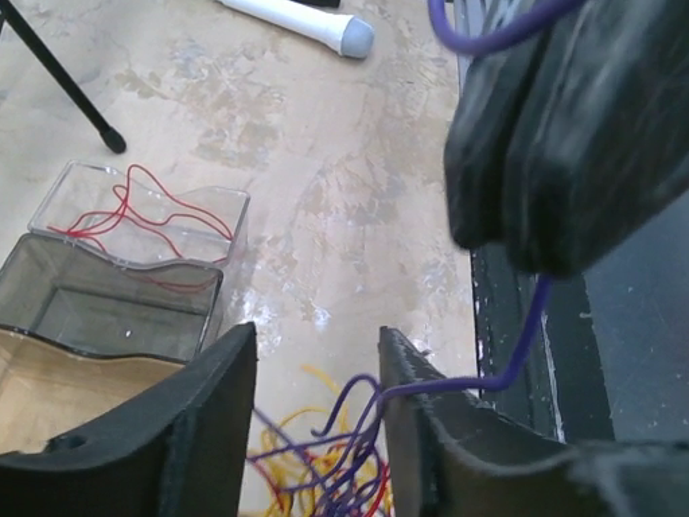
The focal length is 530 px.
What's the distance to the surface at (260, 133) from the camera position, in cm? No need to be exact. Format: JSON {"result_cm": 58}
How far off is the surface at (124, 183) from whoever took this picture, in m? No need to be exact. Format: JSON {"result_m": 0.52}
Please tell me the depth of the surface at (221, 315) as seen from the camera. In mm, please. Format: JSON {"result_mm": 446}
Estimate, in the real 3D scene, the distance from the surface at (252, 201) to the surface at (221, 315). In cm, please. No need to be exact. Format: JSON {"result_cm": 14}
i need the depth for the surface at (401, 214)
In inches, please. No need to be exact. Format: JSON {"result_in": 21}
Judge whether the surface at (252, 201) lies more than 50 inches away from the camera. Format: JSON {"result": false}
